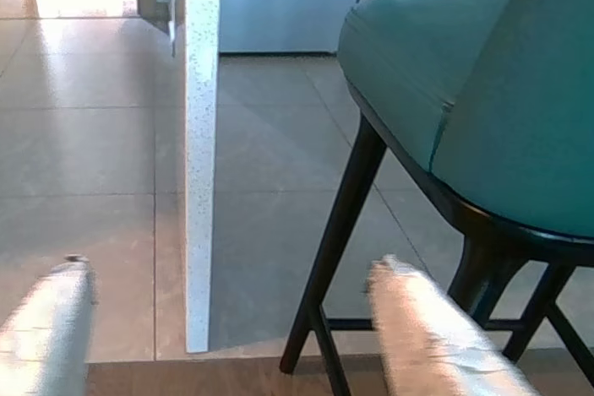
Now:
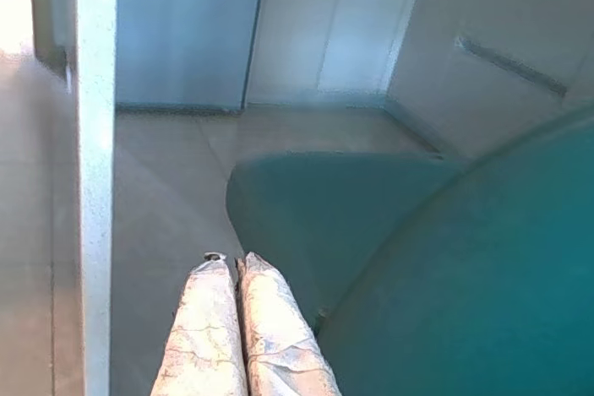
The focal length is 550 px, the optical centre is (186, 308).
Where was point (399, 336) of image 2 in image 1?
[546, 78]
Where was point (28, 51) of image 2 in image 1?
[131, 10]
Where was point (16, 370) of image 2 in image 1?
[119, 284]
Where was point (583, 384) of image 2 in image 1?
out of view
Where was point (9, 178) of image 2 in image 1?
[114, 120]
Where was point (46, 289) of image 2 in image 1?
[149, 215]
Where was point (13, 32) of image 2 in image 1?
out of view
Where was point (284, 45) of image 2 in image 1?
out of view
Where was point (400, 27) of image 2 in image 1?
out of view
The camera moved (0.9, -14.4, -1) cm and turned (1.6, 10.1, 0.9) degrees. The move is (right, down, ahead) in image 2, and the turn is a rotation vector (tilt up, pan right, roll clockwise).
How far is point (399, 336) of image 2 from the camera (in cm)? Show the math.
In image 1: (546, 78)
Lens distortion: too large to triangulate
Estimated depth ~ 35.5 cm
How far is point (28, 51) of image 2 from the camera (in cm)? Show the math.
In image 1: (131, 10)
Lens distortion: small
With the camera's turn undone = (131, 10) rotated by (-1.6, -10.1, -0.9) degrees = (27, 21)
Shift in y = 21 - 51 = -30 px
Pixels from centre = 21 - 308 = -287 px
Depth = (focal length * move down - pixels from centre * move ahead) / shift = (550 * (-14.4) - (-287) * (-1)) / (-30) = (-7920 - 287) / (-30) = -8207 / (-30) = 273.6 cm
